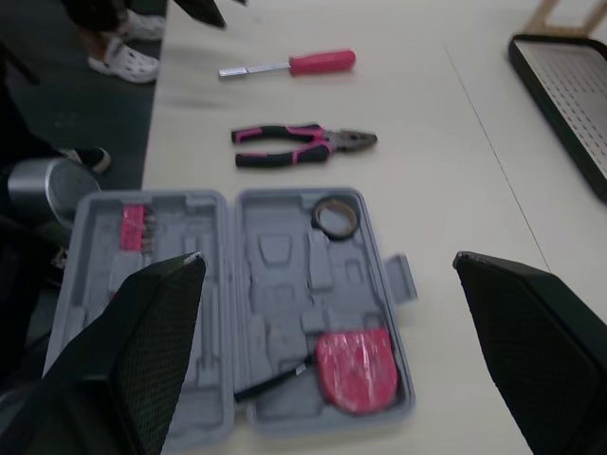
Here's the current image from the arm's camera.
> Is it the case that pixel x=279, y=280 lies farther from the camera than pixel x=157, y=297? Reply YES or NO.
YES.
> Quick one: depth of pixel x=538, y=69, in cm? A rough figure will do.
Its depth is about 54 centimeters.
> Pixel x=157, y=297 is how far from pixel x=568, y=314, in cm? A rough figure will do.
Straight line: 7 centimeters.
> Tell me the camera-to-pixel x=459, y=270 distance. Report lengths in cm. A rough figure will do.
Looks like 10 centimeters.
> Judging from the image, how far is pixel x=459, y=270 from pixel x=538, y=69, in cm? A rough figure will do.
It comes to 59 centimeters.
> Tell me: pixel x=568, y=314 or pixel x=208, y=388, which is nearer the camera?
The closer one is pixel x=568, y=314.
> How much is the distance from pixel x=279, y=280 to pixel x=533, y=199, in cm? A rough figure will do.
It's about 32 centimeters.
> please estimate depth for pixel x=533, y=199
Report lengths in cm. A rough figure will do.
Estimated at 42 centimeters.
